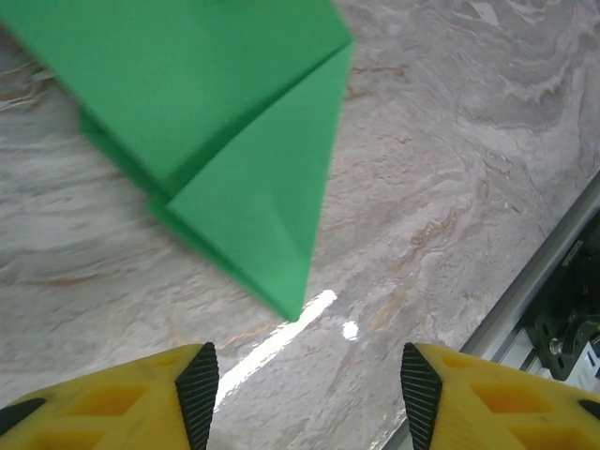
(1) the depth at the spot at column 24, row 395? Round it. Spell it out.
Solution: fourteen centimetres
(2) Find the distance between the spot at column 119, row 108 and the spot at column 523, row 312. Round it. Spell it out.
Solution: thirty-three centimetres
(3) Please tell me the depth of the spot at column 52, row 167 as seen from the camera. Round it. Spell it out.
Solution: fifteen centimetres
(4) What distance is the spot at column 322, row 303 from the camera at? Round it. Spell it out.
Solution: twenty-one centimetres
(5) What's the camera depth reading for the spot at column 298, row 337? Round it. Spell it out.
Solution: twenty centimetres
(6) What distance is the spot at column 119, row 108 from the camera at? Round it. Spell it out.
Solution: thirteen centimetres
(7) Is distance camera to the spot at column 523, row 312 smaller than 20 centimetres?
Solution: no
